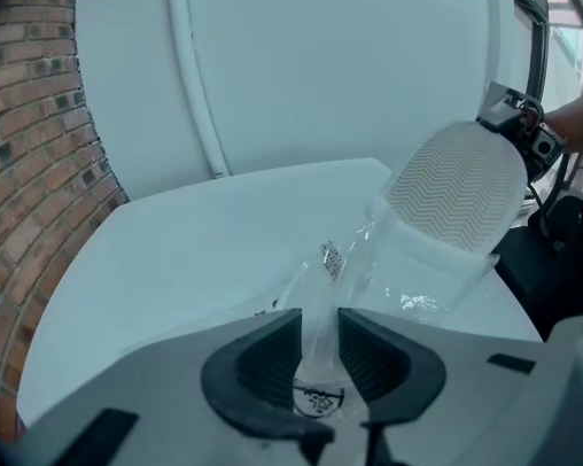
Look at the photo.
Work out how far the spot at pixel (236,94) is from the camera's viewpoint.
Approx. 36.0cm
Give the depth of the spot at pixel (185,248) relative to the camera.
Approx. 24.4cm
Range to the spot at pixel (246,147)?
Approx. 45.2cm
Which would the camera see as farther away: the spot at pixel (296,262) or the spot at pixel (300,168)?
The spot at pixel (300,168)
